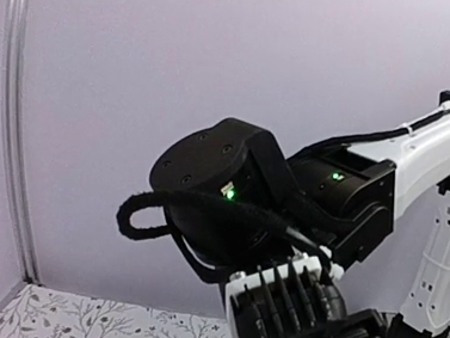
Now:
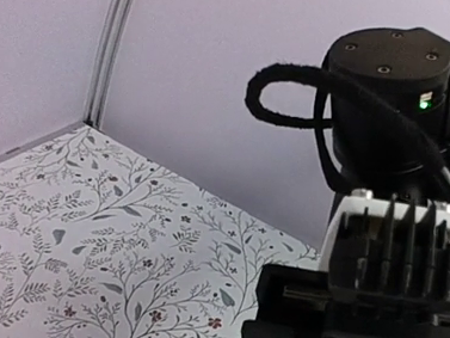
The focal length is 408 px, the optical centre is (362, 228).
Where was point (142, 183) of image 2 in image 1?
[94, 324]
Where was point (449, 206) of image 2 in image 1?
moved
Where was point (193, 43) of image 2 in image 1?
[90, 177]
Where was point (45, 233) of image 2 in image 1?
out of view
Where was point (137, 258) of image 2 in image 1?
out of view
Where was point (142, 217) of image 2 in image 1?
out of view
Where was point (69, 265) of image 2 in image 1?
out of view
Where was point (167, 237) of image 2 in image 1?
out of view
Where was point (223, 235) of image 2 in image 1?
out of view
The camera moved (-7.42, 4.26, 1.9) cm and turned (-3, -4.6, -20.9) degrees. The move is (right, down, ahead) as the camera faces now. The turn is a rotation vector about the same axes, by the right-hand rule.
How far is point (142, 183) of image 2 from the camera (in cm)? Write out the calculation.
Match in image 1: (94, 324)
Lens distortion: too large to triangulate
Depth by eye ≈ 61.8 cm
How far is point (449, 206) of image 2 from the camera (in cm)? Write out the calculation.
Match in image 1: it moved, so can't triangulate
Depth by eye ≈ 11.7 cm
